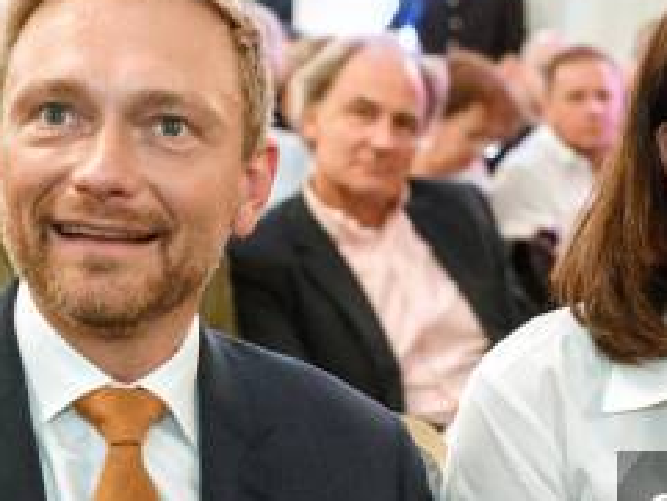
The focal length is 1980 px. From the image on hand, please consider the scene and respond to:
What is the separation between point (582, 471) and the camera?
1.64m

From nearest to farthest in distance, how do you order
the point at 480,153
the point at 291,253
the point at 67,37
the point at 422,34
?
the point at 67,37, the point at 291,253, the point at 480,153, the point at 422,34

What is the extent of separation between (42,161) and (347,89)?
7.49 ft

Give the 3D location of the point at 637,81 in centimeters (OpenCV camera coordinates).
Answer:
(27, -15, 177)

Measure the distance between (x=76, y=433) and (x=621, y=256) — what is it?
0.53m

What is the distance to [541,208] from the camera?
5252 millimetres

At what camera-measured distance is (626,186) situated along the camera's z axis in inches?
68.6

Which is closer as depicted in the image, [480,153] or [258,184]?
[258,184]

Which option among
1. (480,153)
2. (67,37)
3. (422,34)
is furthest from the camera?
(422,34)

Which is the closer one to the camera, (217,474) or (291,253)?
(217,474)

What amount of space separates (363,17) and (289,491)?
6.45 meters

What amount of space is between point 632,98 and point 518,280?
7.57 feet

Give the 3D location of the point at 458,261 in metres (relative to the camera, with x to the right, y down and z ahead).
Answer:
(0.23, 0.02, 3.70)

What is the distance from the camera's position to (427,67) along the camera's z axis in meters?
4.16

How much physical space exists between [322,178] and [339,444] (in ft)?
6.89

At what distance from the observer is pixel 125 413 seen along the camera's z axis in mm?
1451

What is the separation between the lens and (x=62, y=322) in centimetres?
147

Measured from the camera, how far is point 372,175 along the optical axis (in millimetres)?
3590

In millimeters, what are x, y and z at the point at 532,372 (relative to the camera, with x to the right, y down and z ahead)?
(168, 103, 1667)

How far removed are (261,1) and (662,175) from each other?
6169 millimetres

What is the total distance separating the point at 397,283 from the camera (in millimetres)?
3595

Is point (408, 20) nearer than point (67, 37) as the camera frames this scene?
No

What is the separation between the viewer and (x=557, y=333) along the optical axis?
5.61 ft
